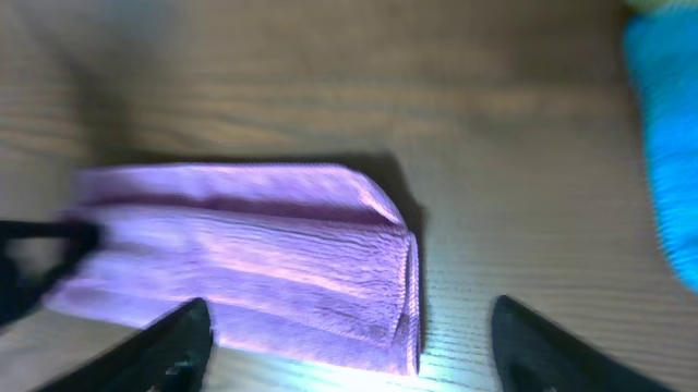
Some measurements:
[request] Turning the image 90 degrees clockwise, in which half would the blue cloth at (662, 33) land, top or bottom?
[a] top [b] bottom
[reply] [b] bottom
[request] Compared with the right side of the image, does the left side show more or less of the blue cloth at (662, 33)?
[a] less [b] more
[reply] [a] less
